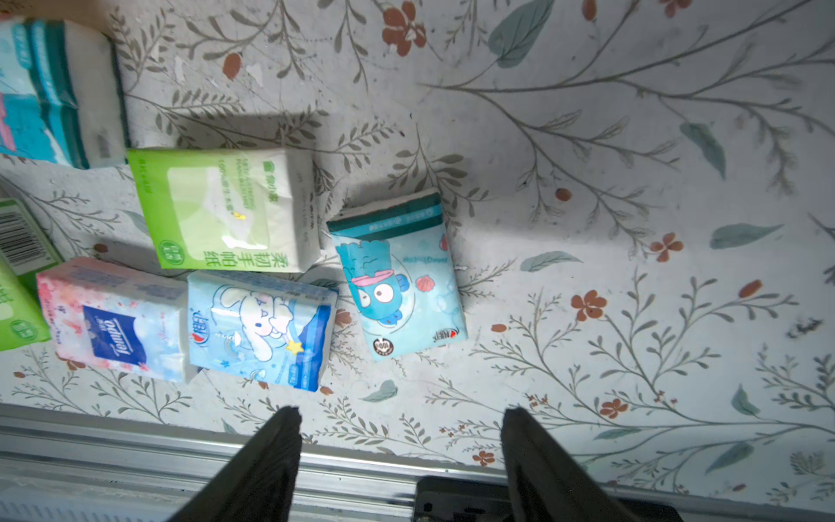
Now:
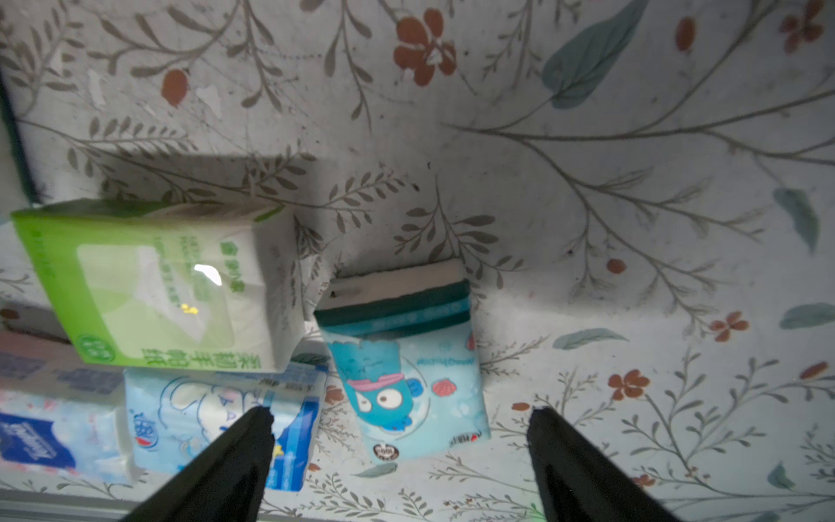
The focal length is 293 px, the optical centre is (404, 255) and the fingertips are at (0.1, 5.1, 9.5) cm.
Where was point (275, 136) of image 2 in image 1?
[300, 98]
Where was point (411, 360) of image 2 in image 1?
[399, 258]
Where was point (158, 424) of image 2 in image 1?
[210, 321]
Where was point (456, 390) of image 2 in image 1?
[435, 286]
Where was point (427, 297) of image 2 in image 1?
[408, 205]
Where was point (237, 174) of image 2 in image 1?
[272, 128]
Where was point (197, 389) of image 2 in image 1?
[240, 293]
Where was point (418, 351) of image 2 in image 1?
[403, 249]
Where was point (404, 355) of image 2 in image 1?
[393, 253]
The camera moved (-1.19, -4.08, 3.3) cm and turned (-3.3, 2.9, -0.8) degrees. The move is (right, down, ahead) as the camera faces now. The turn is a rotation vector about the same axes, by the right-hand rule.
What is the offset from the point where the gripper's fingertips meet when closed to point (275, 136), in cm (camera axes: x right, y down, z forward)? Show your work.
Same point in image 1: (300, 98)
Lens distortion: small, but non-square pixels can throw off triangulation
Estimated depth ~ 10.0 cm
Right of the camera ~ -4.4 cm
Down from the camera ~ -3.8 cm
Offset = (right, down, depth) - fingertips = (-4.4, -3.8, 10.0) - (0.1, 5.1, 9.5) = (-4.5, -8.9, 0.5) cm
Between the fingers? no
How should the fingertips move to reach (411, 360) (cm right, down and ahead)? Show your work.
Same point in image 1: (399, 258)
Lens distortion: small
Without the rotation = (399, 258) rotated by (3.3, -2.9, 0.8) degrees = (384, 241)
Parallax in y = 241 - 360 = -119 px
Pixels from centre = 241 - 255 = -14 px
Depth = (focal length * move down - pixels from centre * move ahead) / parallax = (293 * (-4.08) - (-14) * 3.3) / (-119) = (-1195.44 - (-46.2)) / (-119) = -1149.24 / (-119) = 9.7 cm
Right of the camera ~ 0.2 cm
Down from the camera ~ 3.2 cm
Offset = (right, down, depth) - fingertips = (0.2, 3.2, 9.7) - (0.1, 5.1, 9.5) = (0.1, -1.9, 0.2) cm
Between the fingers? maybe
